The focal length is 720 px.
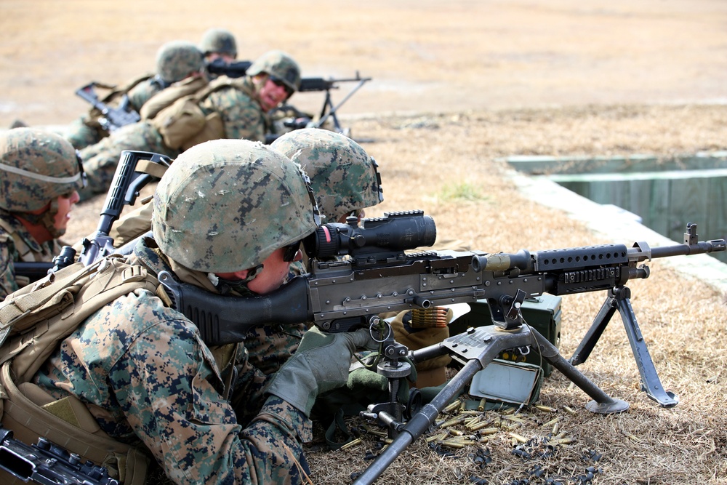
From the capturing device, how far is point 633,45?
94.1ft

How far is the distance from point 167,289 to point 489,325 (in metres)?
2.01

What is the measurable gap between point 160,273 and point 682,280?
15.4 ft

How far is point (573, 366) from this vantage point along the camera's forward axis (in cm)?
400

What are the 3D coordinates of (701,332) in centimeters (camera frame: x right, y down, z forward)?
(234, 62, 501)

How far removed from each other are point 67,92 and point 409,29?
51.3 feet

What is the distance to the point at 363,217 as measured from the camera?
4.98 metres

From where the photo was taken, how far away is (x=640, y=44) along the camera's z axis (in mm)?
28750

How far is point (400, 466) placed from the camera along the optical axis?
11.9 ft

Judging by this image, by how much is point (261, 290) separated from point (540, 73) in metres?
22.4

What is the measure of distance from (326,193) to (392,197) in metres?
4.72

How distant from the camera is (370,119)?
1520 centimetres

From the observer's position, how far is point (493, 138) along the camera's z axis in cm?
1263

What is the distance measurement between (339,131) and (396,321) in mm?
6902

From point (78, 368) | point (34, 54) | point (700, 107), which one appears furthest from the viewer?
point (34, 54)

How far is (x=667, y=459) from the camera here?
11.8ft

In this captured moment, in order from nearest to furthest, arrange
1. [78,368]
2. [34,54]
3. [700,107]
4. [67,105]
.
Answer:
[78,368], [700,107], [67,105], [34,54]

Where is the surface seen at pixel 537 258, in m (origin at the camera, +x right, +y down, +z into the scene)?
(0.88, 0.08, 3.66)

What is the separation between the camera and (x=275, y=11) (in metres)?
34.5

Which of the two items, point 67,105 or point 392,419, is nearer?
point 392,419

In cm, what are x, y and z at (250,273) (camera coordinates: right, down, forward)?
(-49, 13, 313)

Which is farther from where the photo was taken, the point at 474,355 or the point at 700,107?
the point at 700,107

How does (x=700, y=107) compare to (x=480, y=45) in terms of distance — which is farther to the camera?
(x=480, y=45)
